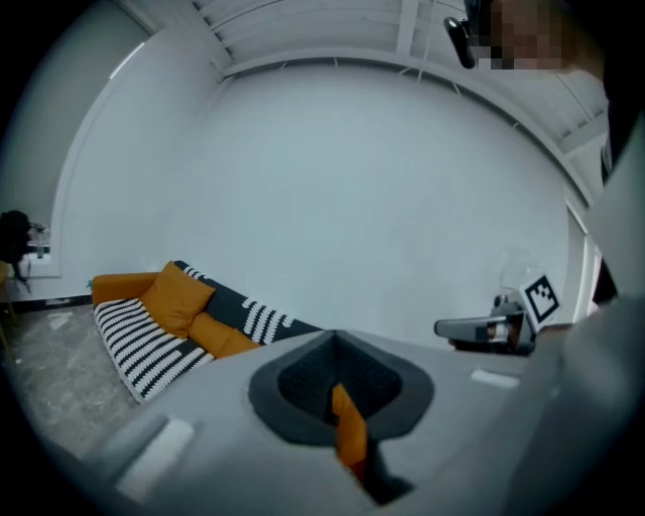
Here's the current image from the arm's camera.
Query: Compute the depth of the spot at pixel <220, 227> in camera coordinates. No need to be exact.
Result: 89 cm
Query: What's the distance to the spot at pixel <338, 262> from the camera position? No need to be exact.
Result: 79 cm
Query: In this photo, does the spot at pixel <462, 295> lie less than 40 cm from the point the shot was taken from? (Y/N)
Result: N
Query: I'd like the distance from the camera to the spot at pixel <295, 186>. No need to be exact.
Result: 84 cm
